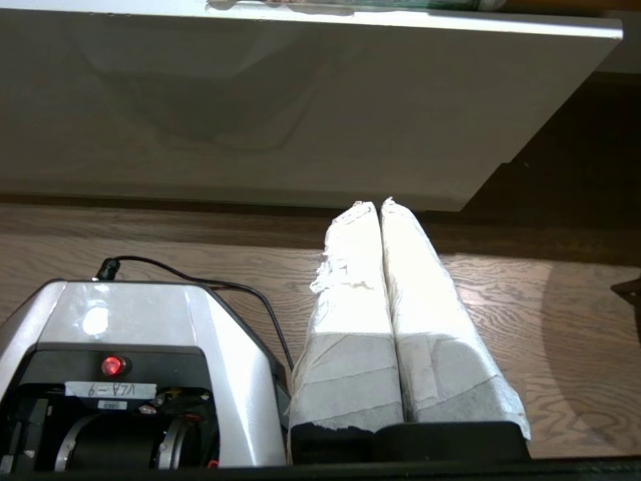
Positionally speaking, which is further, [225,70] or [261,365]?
[261,365]

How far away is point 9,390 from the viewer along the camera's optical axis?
2.097ft

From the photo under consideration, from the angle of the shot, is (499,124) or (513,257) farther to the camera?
(513,257)

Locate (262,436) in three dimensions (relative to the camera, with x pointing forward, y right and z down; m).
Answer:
(0.601, -0.080, 0.270)

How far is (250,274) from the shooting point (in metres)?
0.92

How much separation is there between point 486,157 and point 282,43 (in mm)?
324

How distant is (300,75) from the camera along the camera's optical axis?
16.88 inches

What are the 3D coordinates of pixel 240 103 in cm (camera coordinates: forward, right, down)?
(49.0, -8.9, -15.3)

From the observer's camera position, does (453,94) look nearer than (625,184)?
Yes

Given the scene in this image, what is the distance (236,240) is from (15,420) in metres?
0.47

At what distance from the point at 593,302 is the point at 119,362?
87.9 centimetres

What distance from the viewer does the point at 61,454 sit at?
652 millimetres

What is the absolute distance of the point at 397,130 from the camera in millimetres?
523

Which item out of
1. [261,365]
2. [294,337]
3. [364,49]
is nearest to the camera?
[364,49]

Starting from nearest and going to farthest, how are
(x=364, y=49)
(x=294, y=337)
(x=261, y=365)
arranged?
(x=364, y=49) < (x=261, y=365) < (x=294, y=337)

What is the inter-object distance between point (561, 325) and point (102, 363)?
83.1cm

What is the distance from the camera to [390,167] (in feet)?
2.08

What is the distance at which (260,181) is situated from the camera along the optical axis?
73.9 cm

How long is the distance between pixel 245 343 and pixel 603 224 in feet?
2.56

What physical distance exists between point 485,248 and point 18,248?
3.286 feet

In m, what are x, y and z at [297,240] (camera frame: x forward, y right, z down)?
(0.929, -0.048, -0.001)

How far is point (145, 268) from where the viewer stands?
937 millimetres

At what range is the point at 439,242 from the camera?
0.90 m
